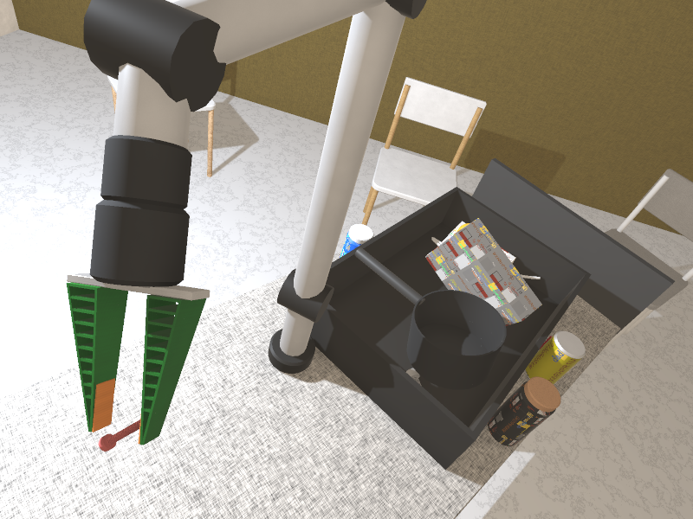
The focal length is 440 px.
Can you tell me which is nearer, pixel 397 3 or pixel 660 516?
pixel 397 3

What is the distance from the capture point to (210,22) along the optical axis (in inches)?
12.09

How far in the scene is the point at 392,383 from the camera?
0.760 m

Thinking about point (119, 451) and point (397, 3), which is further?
point (119, 451)

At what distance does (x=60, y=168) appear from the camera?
2.386 metres

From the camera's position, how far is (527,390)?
0.737 m

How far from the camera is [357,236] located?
0.982 m

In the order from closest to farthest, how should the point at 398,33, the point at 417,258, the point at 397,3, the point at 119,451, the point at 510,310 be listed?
the point at 397,3, the point at 398,33, the point at 119,451, the point at 510,310, the point at 417,258

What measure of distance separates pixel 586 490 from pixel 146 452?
1.803 meters

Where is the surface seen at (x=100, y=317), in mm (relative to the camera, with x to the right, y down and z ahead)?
(-181, 42, 324)

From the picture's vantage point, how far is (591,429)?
6.534 feet

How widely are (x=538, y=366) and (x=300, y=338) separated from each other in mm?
508

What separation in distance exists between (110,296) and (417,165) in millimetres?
2185

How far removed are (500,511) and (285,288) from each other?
1.454 meters

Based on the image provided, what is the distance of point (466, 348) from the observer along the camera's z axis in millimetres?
878

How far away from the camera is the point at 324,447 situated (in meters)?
0.740

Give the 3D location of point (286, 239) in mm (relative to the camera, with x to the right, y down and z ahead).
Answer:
(-329, -111, 2407)

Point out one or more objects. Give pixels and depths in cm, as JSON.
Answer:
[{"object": "box", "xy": [483, 272], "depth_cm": 87.6}, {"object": "bolt", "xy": [111, 439], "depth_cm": 33.2}, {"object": "pot", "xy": [450, 331], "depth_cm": 91.1}, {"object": "can", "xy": [556, 356], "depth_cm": 87.5}]
